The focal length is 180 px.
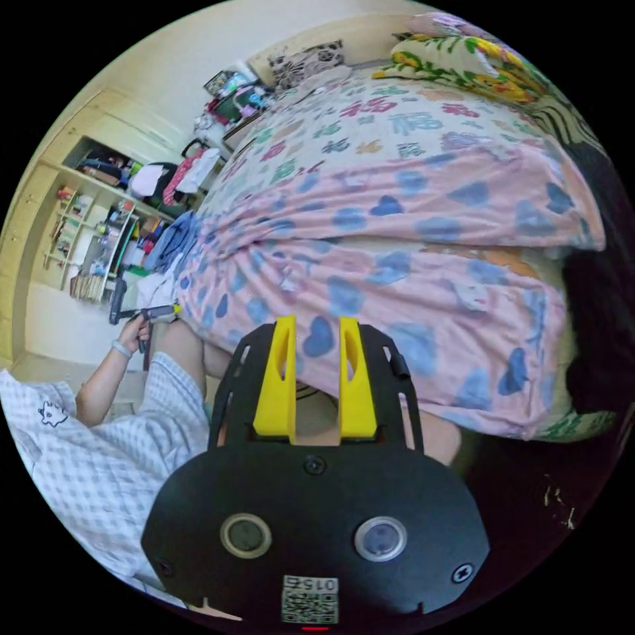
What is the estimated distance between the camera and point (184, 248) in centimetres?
47.6

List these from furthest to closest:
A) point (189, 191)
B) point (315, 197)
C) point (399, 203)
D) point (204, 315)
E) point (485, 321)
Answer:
point (189, 191)
point (204, 315)
point (315, 197)
point (399, 203)
point (485, 321)

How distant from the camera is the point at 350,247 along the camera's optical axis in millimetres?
238

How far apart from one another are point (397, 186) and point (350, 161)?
5.13 inches

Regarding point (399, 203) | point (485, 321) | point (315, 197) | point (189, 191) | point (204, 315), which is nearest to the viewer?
point (485, 321)

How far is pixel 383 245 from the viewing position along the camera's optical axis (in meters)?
0.220

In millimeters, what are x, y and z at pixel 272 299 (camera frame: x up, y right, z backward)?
(35, -73, -285)

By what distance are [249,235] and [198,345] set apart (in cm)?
34.0

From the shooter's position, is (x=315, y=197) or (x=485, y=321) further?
(x=315, y=197)

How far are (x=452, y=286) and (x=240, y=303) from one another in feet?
1.082

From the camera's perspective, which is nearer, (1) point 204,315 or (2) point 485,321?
(2) point 485,321

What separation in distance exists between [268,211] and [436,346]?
0.389 meters

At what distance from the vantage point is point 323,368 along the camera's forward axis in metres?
0.229

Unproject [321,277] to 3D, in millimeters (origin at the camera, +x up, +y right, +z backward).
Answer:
(60, 4, -244)

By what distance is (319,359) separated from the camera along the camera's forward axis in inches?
9.16

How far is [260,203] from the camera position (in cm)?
37.5

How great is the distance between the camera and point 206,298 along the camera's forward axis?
392 mm

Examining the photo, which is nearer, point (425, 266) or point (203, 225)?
point (425, 266)

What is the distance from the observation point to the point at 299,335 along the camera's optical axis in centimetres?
25.4

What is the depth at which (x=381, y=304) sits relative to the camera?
0.199m

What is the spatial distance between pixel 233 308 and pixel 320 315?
194 mm

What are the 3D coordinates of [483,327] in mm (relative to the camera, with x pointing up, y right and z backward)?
(-5, 172, -147)

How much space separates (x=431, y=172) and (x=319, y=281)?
25.2 cm
